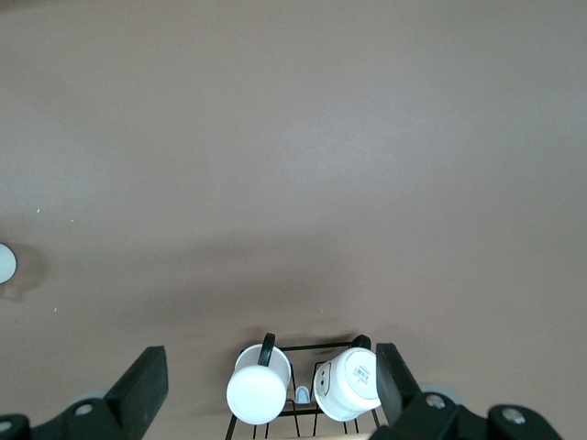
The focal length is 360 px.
the cup at <260, 380> lateral offset from jaws = Left: 0.04 meters
end effector advance needed to reach the cup at <260, 380> = 0.32 meters
